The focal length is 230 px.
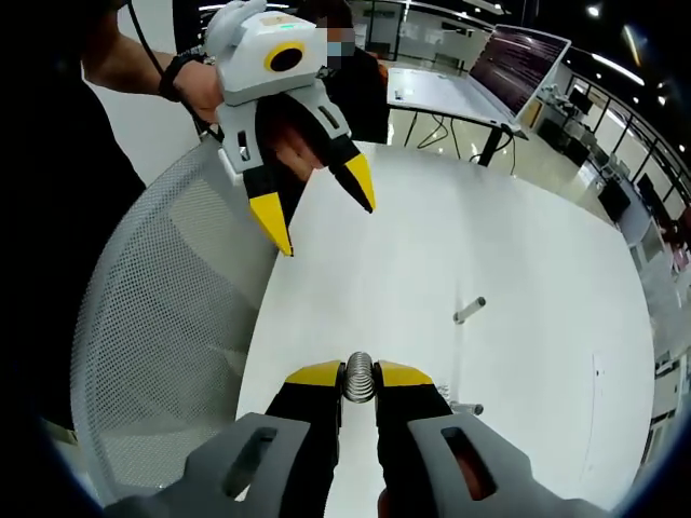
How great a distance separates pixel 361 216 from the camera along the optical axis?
13.43 inches

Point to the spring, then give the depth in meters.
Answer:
(361, 375), 0.104 meters

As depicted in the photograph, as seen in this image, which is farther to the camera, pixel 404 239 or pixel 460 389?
pixel 404 239

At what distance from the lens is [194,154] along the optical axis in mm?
182

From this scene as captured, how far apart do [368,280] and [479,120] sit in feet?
1.143

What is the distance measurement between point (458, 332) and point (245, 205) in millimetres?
311

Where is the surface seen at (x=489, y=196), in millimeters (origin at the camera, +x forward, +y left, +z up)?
(393, -275, 136)

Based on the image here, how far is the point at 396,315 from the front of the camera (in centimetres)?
26.2

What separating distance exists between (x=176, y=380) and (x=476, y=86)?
2.753 ft

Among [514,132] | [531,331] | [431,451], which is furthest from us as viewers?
[514,132]

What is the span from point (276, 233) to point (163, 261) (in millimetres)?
154

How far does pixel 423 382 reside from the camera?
0.082 metres

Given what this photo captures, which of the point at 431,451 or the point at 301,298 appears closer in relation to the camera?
the point at 431,451

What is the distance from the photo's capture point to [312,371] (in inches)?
3.71

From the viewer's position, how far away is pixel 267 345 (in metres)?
0.235

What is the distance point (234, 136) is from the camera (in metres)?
0.129

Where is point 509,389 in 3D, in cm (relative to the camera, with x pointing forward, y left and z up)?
(21.0, -19.7, -16.0)

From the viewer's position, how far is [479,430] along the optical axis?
1.79 inches
